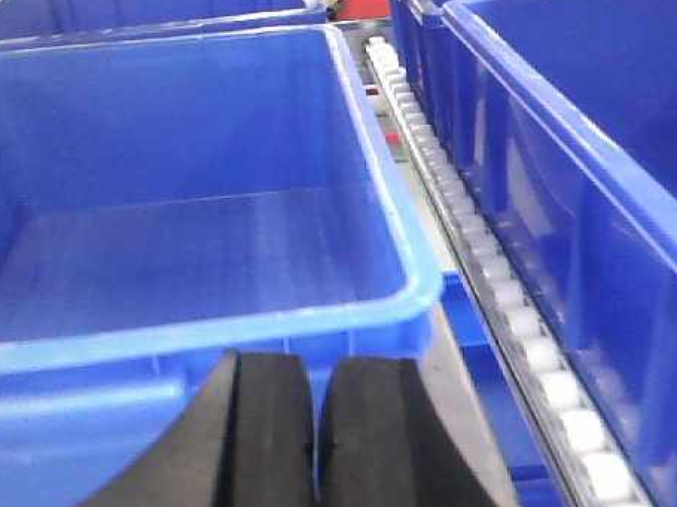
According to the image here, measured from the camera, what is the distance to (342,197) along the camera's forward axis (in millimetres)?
578

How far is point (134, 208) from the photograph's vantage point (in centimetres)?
68.5

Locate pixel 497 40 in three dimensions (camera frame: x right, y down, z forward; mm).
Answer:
(123, -165, 578)

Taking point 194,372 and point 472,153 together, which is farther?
point 472,153

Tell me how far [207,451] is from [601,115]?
0.73 meters

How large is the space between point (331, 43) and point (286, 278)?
0.20 meters

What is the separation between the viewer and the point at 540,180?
1.679 ft

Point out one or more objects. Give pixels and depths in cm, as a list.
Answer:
- empty blue crate (137,351): 27.7 cm

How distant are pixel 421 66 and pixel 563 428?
1.557 ft

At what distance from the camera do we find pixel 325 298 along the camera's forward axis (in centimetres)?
56.4

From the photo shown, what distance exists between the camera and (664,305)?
0.36 meters

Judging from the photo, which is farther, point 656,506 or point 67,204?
point 67,204

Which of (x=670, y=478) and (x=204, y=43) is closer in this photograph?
(x=670, y=478)

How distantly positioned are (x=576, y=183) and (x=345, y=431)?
380mm

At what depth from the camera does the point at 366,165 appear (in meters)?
0.43

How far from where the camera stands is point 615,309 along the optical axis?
1.388 ft

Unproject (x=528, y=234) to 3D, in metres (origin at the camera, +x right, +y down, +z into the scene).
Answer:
(0.142, -0.015, 0.560)

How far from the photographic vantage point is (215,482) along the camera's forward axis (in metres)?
0.08
